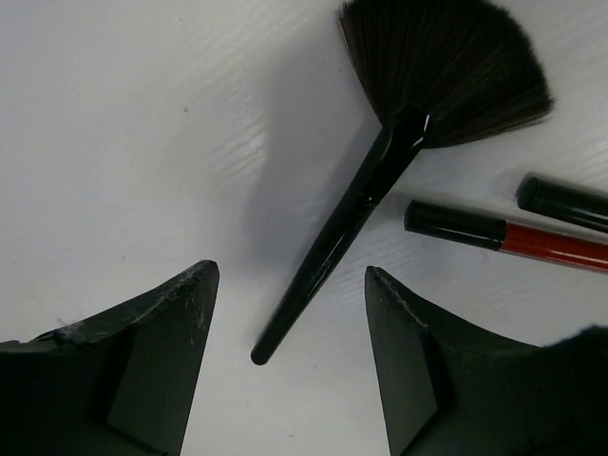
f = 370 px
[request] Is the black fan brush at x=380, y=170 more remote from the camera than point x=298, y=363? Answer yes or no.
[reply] No.
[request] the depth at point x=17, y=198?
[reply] 18.9 centimeters.
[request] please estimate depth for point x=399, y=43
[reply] 13.0 centimeters.
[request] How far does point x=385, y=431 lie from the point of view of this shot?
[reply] 22.8 centimeters.
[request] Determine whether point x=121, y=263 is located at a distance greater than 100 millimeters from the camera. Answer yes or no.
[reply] Yes.
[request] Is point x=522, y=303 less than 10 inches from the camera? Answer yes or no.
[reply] Yes.
